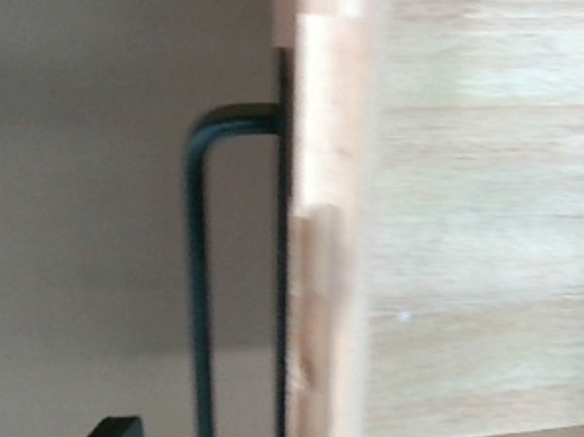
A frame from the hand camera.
(1) Tell me the distance from the viewpoint to the point at x=345, y=158.
(1) 44.4 cm
(2) 21.3 cm
Solution: (2)
(2) Is the handle located at x=199, y=292 nearer to the camera than the top drawer located at x=575, y=252, or the other way round?
(1) the handle
(2) the top drawer
Solution: (1)
(3) what depth is the point at x=177, y=10 at
(1) 72.9 cm
(2) 49.7 cm
Solution: (2)
